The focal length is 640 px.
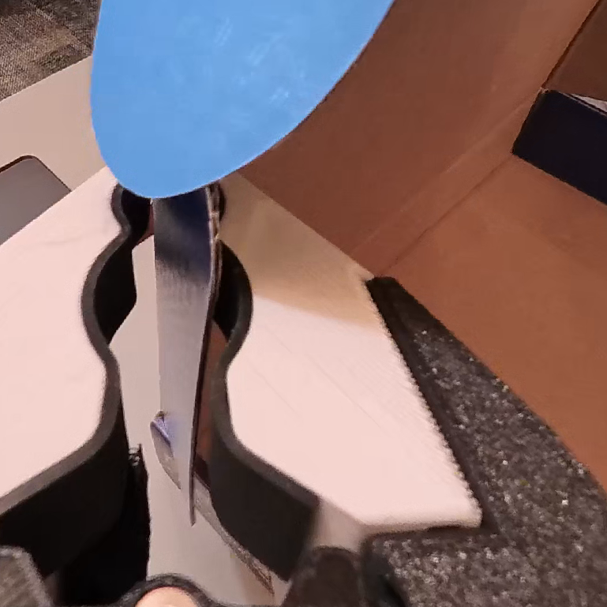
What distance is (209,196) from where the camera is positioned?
99 millimetres

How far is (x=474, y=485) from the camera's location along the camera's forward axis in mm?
75

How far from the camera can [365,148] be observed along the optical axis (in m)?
0.24

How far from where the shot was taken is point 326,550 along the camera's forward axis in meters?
0.07

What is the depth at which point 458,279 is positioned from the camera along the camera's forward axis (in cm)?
40.1

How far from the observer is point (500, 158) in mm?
442

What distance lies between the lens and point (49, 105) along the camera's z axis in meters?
0.43
